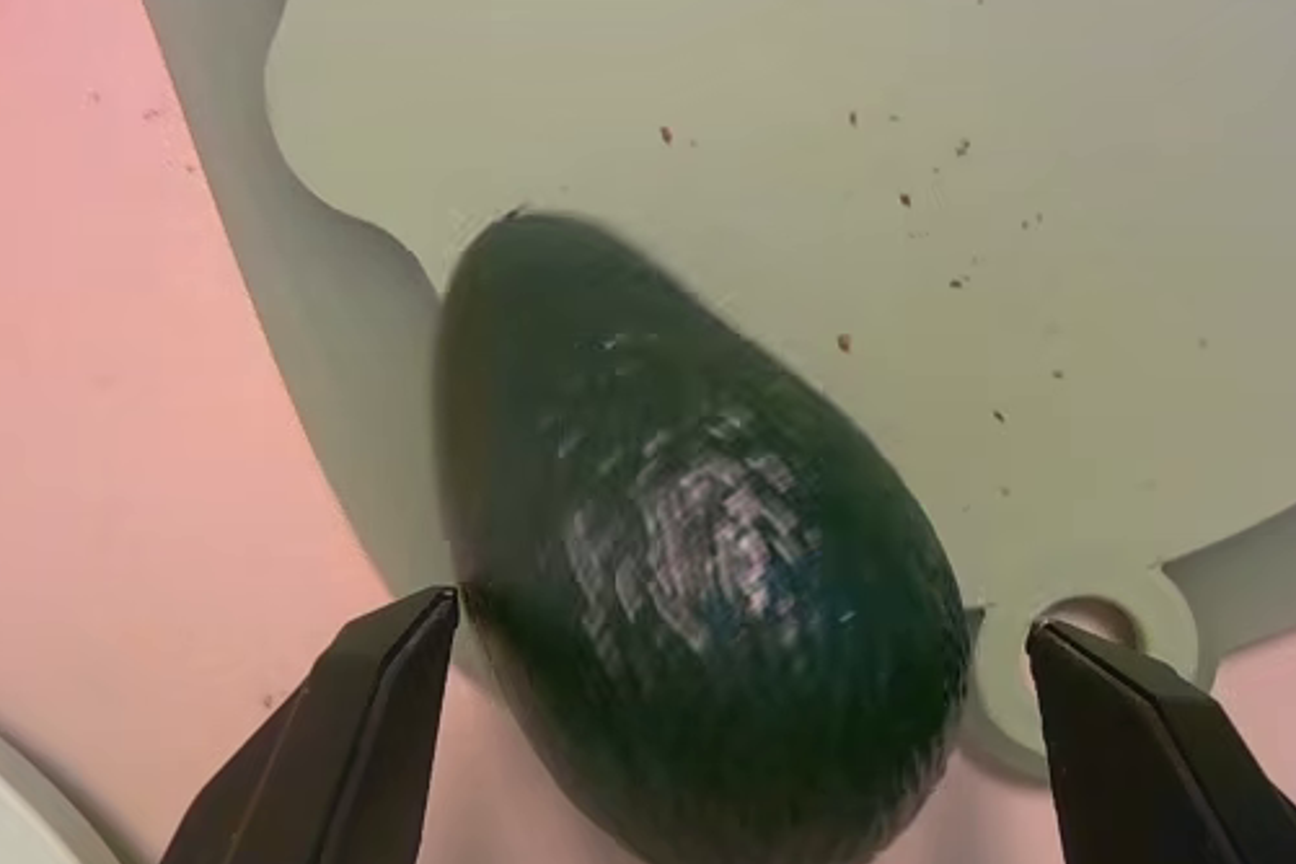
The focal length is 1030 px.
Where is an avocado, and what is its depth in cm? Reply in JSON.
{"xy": [712, 596], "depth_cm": 10.3}
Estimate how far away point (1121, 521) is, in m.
0.160
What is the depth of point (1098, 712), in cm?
10.7
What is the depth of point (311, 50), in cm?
15.3
